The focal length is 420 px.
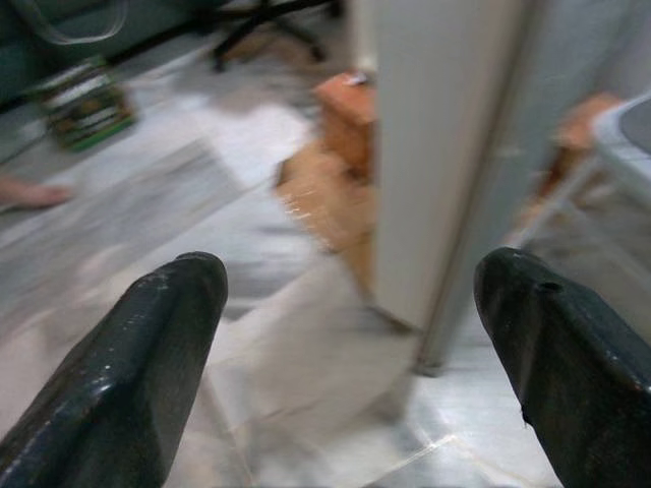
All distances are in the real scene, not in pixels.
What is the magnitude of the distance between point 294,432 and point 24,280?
0.763m

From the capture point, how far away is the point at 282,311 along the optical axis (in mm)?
901

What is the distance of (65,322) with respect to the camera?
929 millimetres

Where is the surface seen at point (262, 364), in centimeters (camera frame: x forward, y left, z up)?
(84.9, 13.2, -25.0)

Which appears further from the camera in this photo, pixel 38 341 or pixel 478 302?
pixel 38 341

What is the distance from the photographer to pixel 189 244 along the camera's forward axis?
3.347 ft

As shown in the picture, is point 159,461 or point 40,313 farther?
point 40,313

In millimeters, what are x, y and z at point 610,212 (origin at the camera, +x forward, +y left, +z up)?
(870, -597, 62)

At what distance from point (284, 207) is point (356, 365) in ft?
1.432

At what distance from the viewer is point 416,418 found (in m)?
0.766

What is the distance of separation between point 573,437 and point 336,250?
0.899m

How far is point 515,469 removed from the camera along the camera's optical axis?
69.5 centimetres

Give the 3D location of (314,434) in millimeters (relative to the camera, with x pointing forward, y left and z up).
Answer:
(775, 24, -360)

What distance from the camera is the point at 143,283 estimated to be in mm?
75

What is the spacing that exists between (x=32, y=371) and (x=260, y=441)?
516 mm

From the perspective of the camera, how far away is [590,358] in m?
0.063

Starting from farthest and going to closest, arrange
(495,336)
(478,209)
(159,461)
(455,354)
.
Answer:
(455,354)
(478,209)
(495,336)
(159,461)

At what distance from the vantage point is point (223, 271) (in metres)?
0.104

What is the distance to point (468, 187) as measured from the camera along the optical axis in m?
0.387

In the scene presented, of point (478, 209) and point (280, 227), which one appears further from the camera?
point (280, 227)

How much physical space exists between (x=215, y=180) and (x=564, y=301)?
113.9 centimetres

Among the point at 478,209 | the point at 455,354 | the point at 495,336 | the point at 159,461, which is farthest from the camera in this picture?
the point at 455,354
